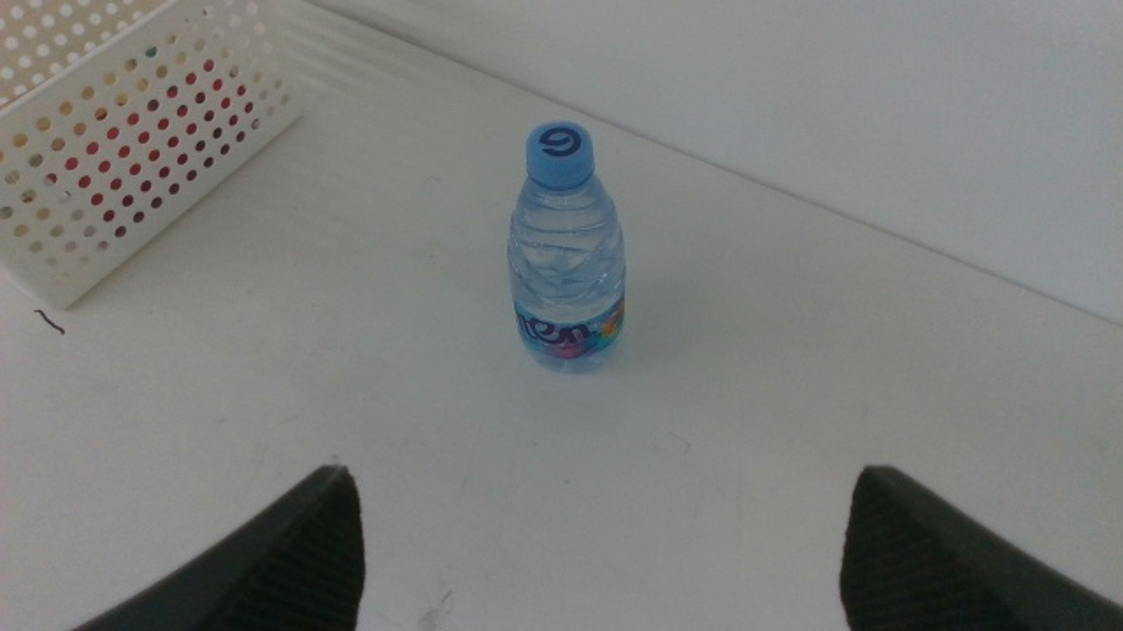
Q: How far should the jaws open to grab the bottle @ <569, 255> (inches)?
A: 2.4 inches
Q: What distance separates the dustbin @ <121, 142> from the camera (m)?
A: 0.487 metres
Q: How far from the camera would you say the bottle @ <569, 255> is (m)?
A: 0.394 metres
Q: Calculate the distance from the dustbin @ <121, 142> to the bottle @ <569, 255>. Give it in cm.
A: 29.7 centimetres
